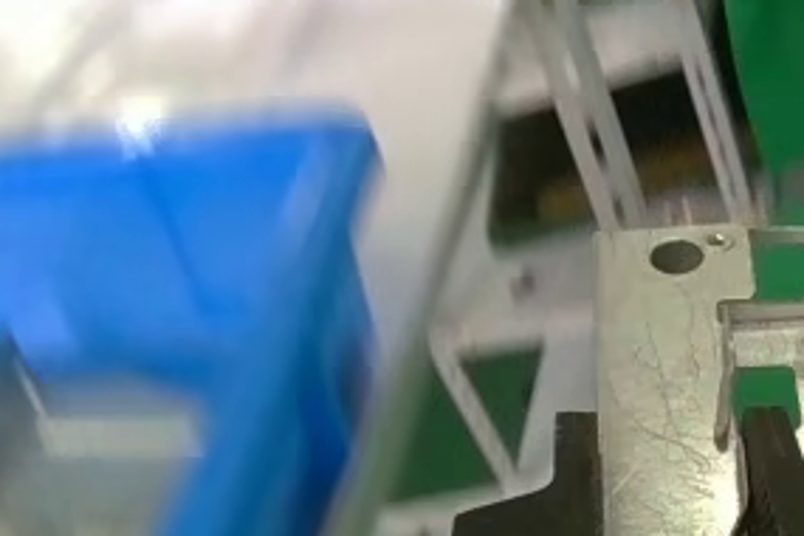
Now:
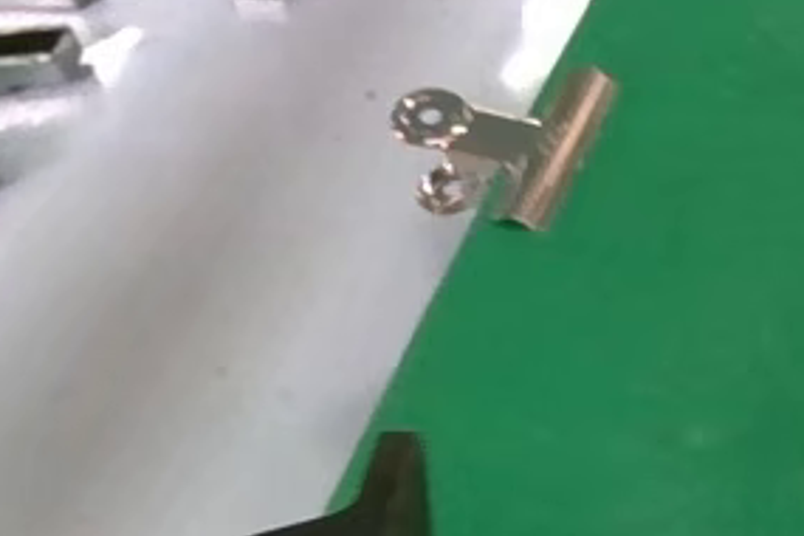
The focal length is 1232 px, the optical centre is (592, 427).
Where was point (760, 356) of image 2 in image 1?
out of view
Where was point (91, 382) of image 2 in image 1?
out of view
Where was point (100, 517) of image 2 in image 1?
out of view
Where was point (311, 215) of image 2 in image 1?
out of view
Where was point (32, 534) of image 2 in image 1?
out of view
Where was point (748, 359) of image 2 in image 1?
out of view
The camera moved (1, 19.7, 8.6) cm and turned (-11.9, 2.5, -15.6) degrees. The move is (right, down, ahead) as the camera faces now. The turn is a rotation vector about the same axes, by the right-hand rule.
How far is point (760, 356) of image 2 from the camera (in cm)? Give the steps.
In image 1: out of view, so can't triangulate
Depth ≈ 32.2 cm
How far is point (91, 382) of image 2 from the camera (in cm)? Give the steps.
In image 1: out of view, so can't triangulate
Depth ≈ 49.9 cm
